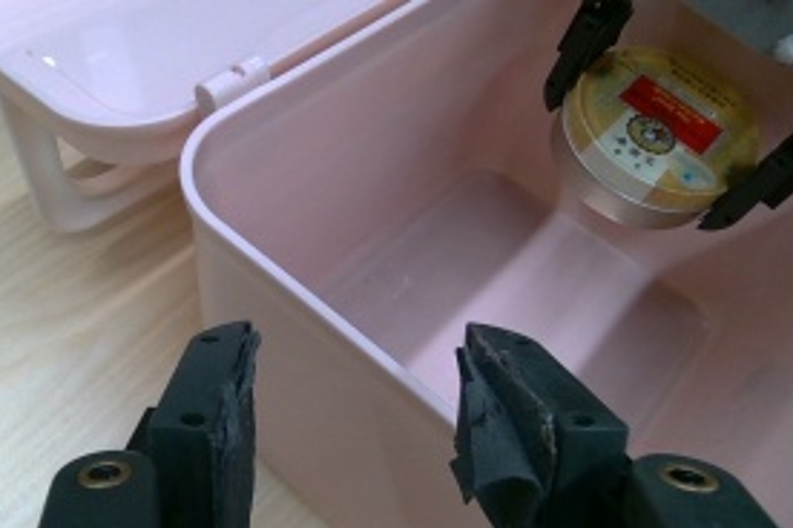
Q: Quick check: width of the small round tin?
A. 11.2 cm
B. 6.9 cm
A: B
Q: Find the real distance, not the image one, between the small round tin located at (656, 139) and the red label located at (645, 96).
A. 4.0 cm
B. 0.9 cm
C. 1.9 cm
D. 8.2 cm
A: C
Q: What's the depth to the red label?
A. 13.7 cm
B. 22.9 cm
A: B
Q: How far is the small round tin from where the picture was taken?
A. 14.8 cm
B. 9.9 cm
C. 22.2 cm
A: C
